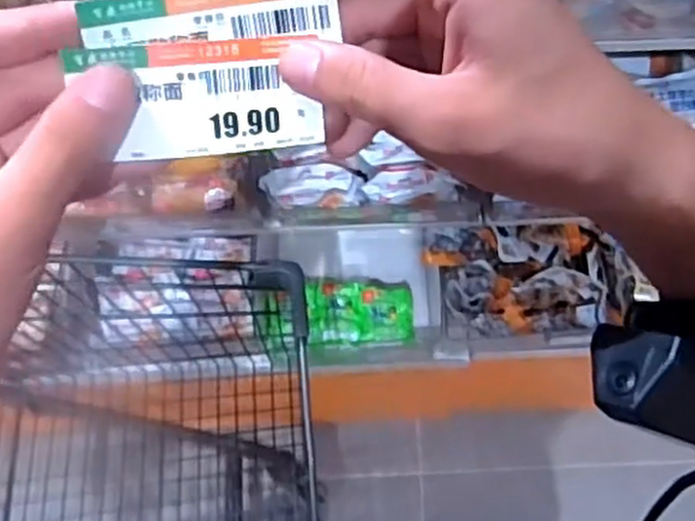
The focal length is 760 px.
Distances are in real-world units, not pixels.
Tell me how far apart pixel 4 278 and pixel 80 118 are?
0.164 ft

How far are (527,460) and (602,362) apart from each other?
1.255m

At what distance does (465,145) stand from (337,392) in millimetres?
1294

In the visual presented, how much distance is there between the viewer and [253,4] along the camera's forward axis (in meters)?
0.238

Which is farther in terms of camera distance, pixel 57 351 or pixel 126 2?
pixel 57 351

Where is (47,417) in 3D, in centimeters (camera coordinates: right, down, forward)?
(-40.0, 20.1, 109.6)

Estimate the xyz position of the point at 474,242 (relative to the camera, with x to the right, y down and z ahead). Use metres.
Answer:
(0.169, -0.028, 0.995)

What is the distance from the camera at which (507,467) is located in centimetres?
145.5

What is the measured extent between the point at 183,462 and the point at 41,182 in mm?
866

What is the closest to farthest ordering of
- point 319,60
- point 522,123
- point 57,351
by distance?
1. point 522,123
2. point 319,60
3. point 57,351

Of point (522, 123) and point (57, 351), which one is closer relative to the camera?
point (522, 123)

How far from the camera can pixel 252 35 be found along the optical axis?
24.2 centimetres

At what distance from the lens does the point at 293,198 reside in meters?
0.818

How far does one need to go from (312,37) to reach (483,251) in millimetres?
772

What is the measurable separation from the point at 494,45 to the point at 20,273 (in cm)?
15.0

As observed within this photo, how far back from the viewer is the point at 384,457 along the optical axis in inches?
58.54

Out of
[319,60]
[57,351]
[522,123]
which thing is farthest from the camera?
[57,351]

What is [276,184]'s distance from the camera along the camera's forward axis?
809mm

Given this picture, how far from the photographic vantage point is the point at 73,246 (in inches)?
43.54

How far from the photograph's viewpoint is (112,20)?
232 millimetres

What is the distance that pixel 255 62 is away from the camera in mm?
245

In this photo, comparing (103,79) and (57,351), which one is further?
(57,351)

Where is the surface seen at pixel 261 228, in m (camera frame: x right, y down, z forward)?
(-0.102, -0.043, 0.932)
